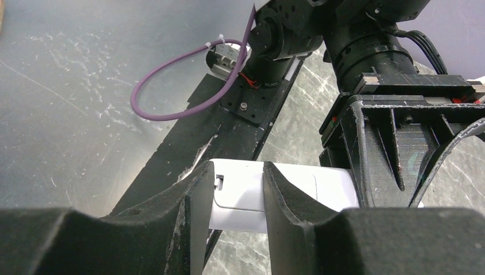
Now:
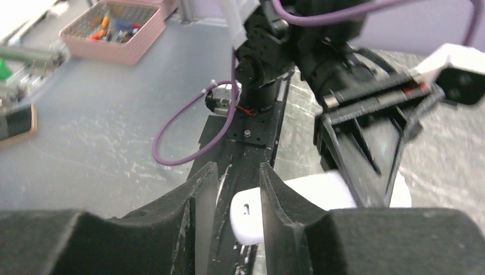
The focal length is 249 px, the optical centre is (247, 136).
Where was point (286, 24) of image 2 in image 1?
out of view
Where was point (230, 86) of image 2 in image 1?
[237, 46]
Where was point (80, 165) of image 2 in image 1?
[46, 89]
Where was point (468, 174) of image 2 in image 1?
hidden
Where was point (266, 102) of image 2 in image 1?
[273, 78]
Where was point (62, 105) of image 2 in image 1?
[37, 11]
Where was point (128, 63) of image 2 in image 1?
out of view
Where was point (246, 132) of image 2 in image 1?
[243, 105]
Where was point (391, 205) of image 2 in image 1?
hidden
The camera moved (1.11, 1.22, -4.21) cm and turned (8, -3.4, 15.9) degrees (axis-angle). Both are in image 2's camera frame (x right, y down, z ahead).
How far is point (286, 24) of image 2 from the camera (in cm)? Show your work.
Match in image 1: out of view, so can't triangulate
Depth by eye ≈ 28.4 cm
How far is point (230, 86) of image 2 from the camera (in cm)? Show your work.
Match in image 1: (237, 46)
Lens distortion: small
Corrected for the turn = (237, 46) rotated by (-8, 3.4, -15.9) degrees = (233, 87)
Shift in x = 233 - 230 = 3 px, too small to triangulate
Depth by eye ≈ 50.8 cm
